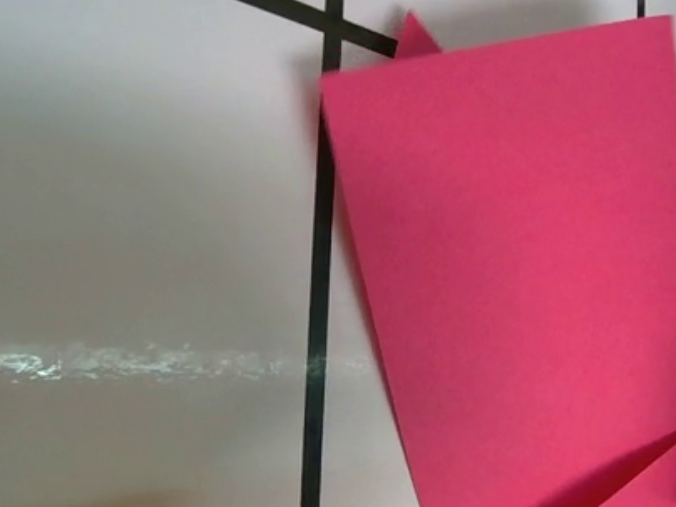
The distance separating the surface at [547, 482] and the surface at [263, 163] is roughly 9 centimetres.
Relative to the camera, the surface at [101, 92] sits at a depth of 10 centimetres.
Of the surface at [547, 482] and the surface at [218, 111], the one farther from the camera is the surface at [547, 482].
